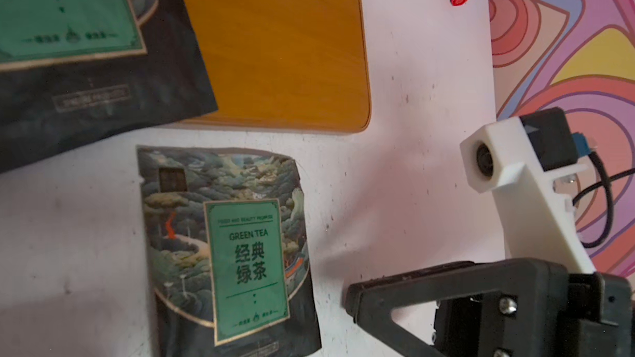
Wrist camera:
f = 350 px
wondering how long the green label @ <243, 223> is
Measure in mm. Just the number.

51

